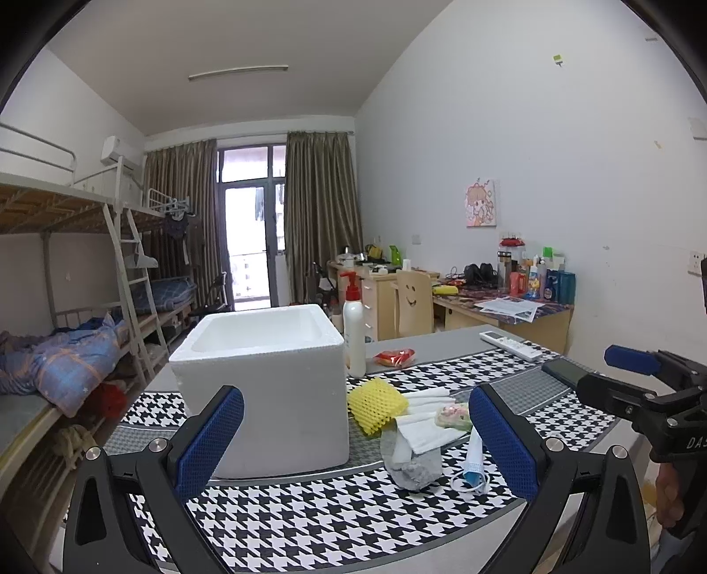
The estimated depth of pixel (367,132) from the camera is 11 ft.
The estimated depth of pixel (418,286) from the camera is 4 ft.
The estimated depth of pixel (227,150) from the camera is 11 ft.
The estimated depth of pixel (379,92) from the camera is 9 ft.
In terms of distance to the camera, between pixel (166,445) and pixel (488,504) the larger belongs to pixel (488,504).
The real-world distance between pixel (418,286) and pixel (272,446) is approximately 4 ft.
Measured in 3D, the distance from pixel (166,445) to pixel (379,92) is 13 ft.
